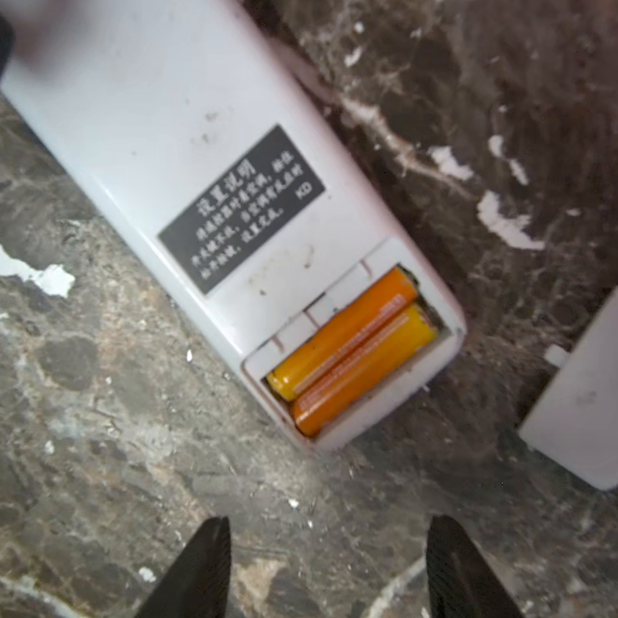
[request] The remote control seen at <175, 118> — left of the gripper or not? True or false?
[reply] True.
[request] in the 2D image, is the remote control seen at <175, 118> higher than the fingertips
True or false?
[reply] True.
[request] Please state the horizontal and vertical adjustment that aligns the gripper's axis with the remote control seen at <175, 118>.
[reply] 3.2 cm to the left; 7.8 cm up.
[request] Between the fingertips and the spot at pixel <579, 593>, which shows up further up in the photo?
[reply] The fingertips.
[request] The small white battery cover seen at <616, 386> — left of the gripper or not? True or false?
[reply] False.
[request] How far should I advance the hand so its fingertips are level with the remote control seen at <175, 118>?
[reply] 4.1 cm.
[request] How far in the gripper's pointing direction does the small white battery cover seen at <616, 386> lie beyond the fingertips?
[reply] 3.3 cm.
